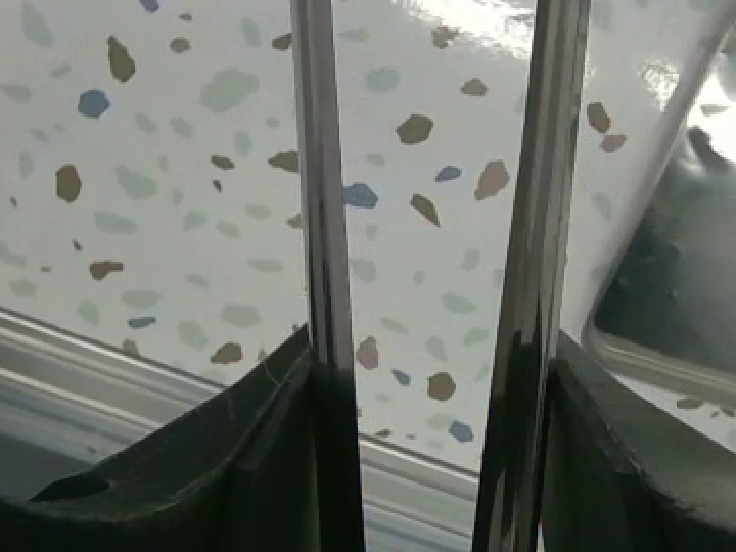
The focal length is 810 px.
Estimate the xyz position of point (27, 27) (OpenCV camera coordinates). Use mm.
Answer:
(-141, -104, 342)

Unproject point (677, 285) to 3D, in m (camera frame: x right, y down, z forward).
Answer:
(0.139, 0.004, 0.351)

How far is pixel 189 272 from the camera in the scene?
1.308 feet

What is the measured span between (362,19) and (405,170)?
0.219 feet

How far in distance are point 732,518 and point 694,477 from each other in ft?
0.06

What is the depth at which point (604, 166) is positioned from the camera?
1.073 feet

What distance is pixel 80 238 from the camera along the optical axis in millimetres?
399

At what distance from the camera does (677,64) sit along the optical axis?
297 millimetres

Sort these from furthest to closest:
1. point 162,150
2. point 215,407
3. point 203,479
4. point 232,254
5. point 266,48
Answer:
point 232,254 → point 162,150 → point 266,48 → point 215,407 → point 203,479

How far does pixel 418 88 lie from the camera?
324 millimetres

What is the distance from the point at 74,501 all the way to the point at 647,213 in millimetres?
306

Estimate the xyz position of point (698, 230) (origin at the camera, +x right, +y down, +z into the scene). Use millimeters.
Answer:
(142, -20, 333)

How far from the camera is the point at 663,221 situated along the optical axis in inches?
13.14

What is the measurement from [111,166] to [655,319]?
25.8cm

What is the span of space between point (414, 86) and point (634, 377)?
0.18 metres

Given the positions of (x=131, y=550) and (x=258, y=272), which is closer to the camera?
(x=131, y=550)

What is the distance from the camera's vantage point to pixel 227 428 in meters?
0.10

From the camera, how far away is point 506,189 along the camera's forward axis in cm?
34.2

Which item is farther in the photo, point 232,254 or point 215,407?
point 232,254

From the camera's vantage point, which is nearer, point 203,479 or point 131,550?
point 131,550

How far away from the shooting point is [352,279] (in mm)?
383

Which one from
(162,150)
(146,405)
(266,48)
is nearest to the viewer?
(266,48)

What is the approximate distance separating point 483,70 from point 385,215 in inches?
3.19
